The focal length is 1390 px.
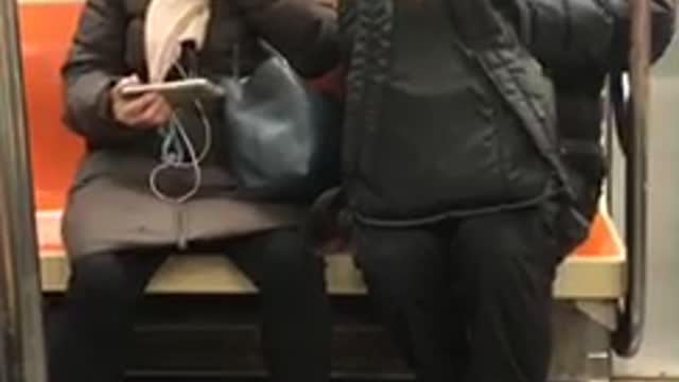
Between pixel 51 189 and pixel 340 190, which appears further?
pixel 51 189

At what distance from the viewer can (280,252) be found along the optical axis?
7.70 feet

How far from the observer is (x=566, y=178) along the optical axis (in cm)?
228

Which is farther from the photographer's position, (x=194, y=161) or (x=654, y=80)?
(x=654, y=80)

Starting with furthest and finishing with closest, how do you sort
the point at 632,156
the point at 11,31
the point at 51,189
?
1. the point at 51,189
2. the point at 632,156
3. the point at 11,31

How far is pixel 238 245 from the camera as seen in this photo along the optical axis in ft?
7.84

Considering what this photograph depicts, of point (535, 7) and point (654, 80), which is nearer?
point (535, 7)

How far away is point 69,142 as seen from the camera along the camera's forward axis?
9.37ft

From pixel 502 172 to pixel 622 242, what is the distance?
0.39 metres

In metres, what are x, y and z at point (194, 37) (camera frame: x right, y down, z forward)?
(-0.26, -0.28, 2.51)

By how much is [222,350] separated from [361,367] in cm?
28

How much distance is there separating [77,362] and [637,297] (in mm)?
944

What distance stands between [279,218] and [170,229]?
187 mm

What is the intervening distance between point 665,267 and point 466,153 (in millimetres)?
1086

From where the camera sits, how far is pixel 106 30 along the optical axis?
2.56 meters

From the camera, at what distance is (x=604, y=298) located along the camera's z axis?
94.7 inches

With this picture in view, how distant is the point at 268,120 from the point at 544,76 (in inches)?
18.6

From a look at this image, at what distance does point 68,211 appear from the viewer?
2.45m

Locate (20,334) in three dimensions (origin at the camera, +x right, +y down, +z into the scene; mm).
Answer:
(-269, 121, 1175)

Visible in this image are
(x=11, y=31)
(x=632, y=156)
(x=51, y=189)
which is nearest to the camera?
(x=11, y=31)

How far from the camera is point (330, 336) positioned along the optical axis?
2.39 metres

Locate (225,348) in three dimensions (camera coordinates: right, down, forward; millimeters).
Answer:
(-225, 311, 2750)

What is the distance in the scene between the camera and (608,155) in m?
2.65
